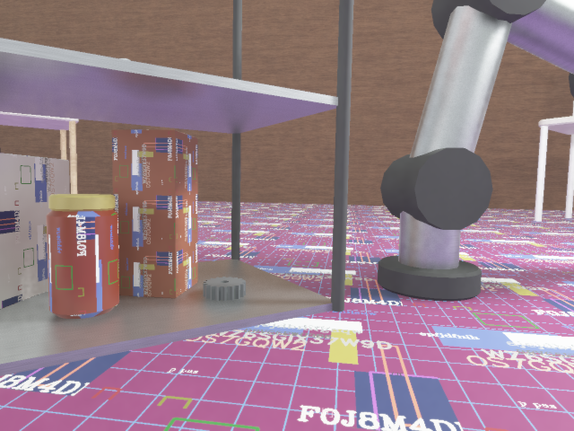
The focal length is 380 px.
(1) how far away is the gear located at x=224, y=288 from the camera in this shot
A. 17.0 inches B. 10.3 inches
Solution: A
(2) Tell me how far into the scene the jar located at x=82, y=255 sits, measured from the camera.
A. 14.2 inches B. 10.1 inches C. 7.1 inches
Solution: A
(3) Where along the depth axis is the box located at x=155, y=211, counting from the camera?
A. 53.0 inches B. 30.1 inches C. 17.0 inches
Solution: C
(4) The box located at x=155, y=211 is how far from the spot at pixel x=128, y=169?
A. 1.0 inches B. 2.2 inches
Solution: B
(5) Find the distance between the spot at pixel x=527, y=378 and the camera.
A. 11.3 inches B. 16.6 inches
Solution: A
